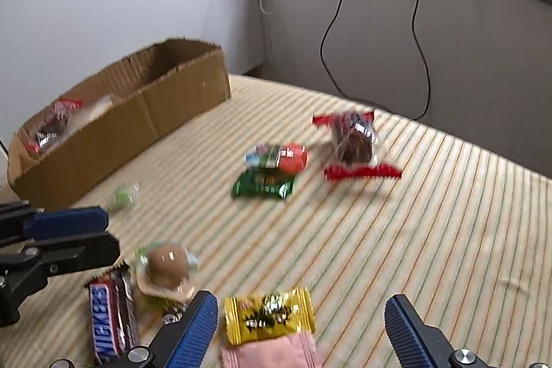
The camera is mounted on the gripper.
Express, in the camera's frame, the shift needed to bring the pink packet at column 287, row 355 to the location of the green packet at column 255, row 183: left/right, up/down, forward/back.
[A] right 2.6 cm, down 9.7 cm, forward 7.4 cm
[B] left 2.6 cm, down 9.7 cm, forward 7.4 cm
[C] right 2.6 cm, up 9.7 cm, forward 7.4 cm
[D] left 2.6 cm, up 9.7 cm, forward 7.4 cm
D
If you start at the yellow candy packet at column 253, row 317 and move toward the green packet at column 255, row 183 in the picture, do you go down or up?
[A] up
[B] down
A
